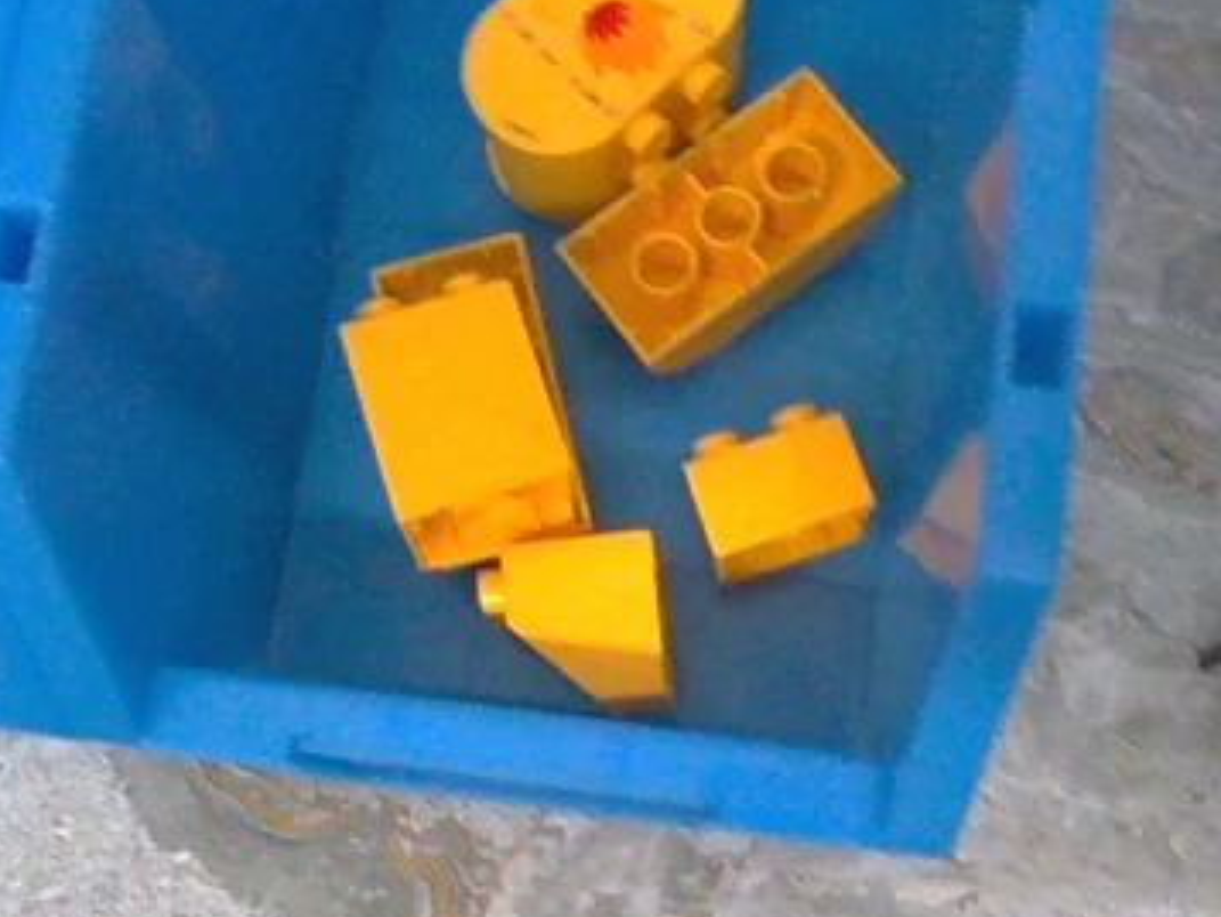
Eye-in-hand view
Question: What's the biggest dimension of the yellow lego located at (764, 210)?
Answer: close to 6.3 cm

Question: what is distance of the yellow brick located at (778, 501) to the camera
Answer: It's roughly 25.0 cm from the lens.

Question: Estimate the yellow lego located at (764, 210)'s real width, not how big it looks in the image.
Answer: Roughly 3.5 cm.

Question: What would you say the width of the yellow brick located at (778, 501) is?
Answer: I'd say 3.2 cm.

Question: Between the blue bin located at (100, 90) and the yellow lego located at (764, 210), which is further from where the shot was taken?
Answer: the yellow lego

